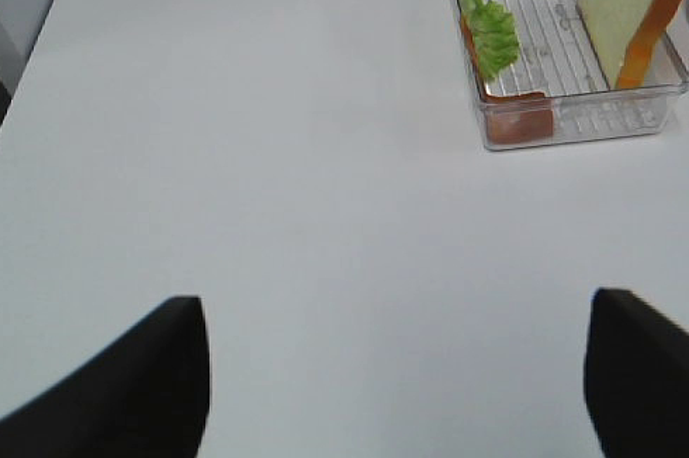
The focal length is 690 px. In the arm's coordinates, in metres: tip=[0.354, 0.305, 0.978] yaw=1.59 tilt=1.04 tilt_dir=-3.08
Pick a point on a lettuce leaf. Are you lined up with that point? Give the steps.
Lettuce leaf: at (488, 20)
Where the gripper would land if lowered vertically: below the picture
Gap right in the picture ≈ 0.057 m
Gap up in the picture ≈ 0.331 m
Picture right, in the arm's axes = (cos(yaw), sin(yaw)) = (cos(1.59), sin(1.59)) = (-0.019, 1.000)
Picture up, in the arm's axes = (-sin(yaw), cos(yaw)) = (-1.000, -0.019)
Move = gap right × picture right + gap up × picture up = 0.057 × (-0.019, 1.000) + 0.331 × (-1.000, -0.019) = (-0.332, 0.051) m
Target = tip + move = (0.354, 0.305) + (-0.332, 0.051) = (0.022, 0.356) m
Distance to move = √((-0.332)² + 0.051²) = 0.336 m
Lined up (within 0.02 m)? 0.336 ≥ 0.02, so no
